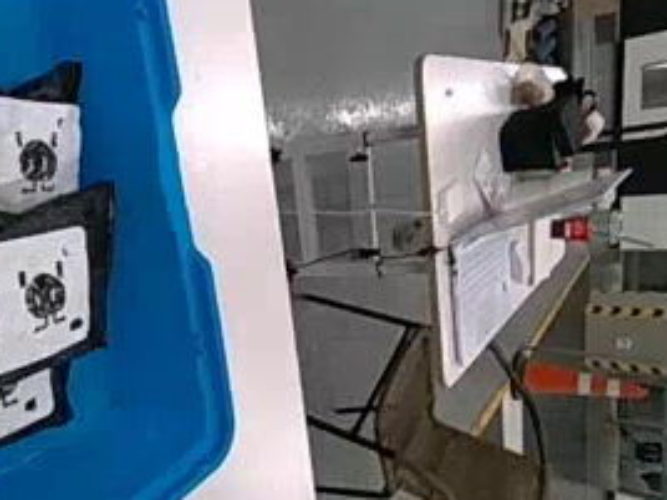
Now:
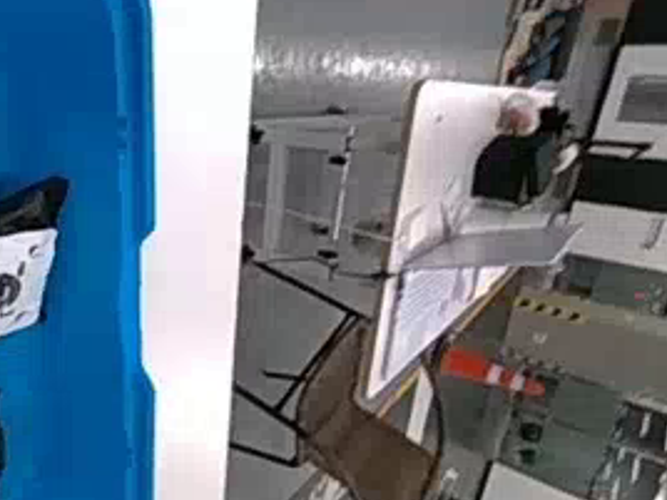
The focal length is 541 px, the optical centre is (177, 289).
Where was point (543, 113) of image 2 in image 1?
[556, 86]
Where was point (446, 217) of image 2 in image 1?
[483, 192]
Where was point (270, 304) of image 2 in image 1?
[326, 338]
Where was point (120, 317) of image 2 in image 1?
[166, 188]
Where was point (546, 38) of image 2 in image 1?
[541, 41]
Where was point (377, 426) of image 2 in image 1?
[468, 439]
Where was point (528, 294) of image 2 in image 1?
[599, 300]
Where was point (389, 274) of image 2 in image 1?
[437, 249]
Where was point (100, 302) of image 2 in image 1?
[145, 181]
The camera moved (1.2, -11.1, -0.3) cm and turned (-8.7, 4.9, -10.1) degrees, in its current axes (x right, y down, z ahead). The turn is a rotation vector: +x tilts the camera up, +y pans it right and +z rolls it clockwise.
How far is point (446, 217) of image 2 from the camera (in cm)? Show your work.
Match in image 1: (483, 192)
Lens distortion: small
With the camera's turn undone = (483, 192) rotated by (8.7, -4.9, 10.1) degrees = (452, 163)
Shift in y = 163 - 217 = -54 px
Pixels from centre = 163 - 289 = -126 px
Depth = (focal length * move down - pixels from centre * move ahead) / shift = (541 * (-11.1) - (-126) * (-0.3)) / (-54) = (-6005.1 - 37.8) / (-54) = -6042.9 / (-54) = 111.9 cm
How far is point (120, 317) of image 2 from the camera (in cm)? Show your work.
Match in image 1: (166, 188)
Lens distortion: small
With the camera's turn undone = (166, 188) rotated by (8.7, -4.9, 10.1) degrees = (144, 95)
Shift in y = 95 - 317 = -222 px
Pixels from centre = 95 - 289 = -194 px
Depth = (focal length * move down - pixels from centre * move ahead) / shift = (541 * (-11.1) - (-194) * (-0.3)) / (-222) = (-6005.1 - 58.2) / (-222) = -6063.3 / (-222) = 27.3 cm
